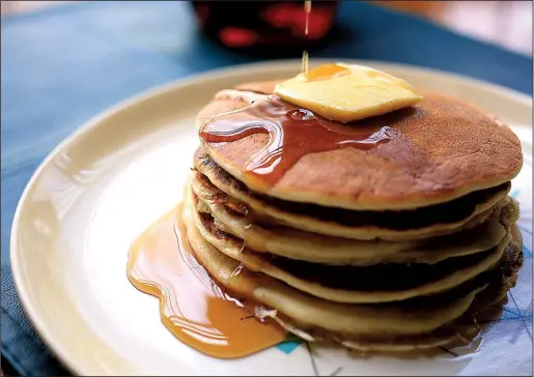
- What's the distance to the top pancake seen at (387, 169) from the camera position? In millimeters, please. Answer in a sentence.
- The camera's distance to the top pancake seen at (387, 169) comes out to 322 mm.
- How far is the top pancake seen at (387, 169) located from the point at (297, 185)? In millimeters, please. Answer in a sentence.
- The direct distance between the top pancake seen at (387, 169) and the point at (297, 185) works out to 30 mm.
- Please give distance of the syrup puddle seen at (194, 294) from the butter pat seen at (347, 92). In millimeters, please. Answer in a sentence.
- The estimated distance from the butter pat seen at (347, 92) to the syrup puddle seen at (194, 294) is 88 mm.
